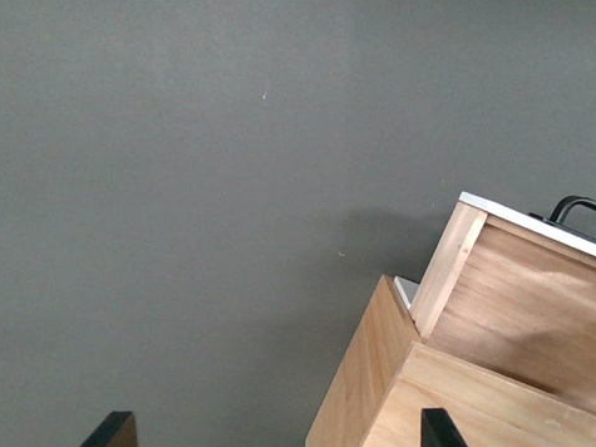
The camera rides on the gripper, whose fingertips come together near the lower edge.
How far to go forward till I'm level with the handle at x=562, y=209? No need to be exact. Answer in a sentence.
The along-axis distance from the fingertips to the handle at x=562, y=209 works out to 11 inches.
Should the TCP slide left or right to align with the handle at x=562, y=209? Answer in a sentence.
Measured against the claw, the handle at x=562, y=209 lies right.
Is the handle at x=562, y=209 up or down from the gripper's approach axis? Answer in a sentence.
To aim directly at the handle at x=562, y=209, the end effector must shift, in its own frame, up.
